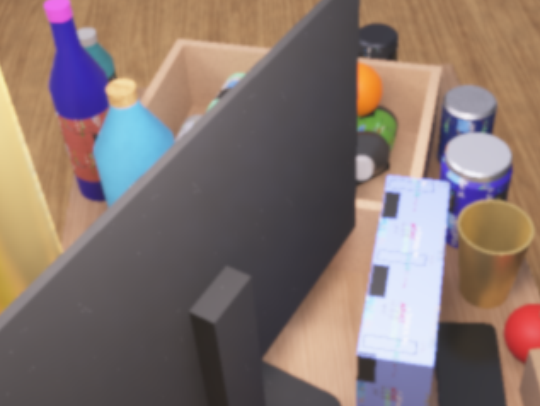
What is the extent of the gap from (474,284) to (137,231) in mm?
530

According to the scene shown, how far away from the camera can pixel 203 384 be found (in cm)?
74.9

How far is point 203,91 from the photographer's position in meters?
1.28

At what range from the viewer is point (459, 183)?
986mm

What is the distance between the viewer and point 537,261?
1965 millimetres

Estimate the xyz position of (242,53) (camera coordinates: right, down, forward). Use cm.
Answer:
(-4.1, -22.3, 121.1)

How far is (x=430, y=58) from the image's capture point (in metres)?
2.58

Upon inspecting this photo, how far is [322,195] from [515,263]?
251 mm

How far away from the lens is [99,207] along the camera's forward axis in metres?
1.16

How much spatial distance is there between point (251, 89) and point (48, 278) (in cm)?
22.6

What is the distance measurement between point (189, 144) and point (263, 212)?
0.17m

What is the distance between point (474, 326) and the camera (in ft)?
3.18

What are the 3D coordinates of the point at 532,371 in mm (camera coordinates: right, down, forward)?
(275, 175, 856)

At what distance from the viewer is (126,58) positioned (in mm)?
2671

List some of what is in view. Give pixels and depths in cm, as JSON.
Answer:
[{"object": "phone", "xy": [471, 384], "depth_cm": 91.6}, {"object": "bottle", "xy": [375, 140], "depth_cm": 109.6}, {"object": "cup", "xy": [494, 234], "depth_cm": 99.5}]
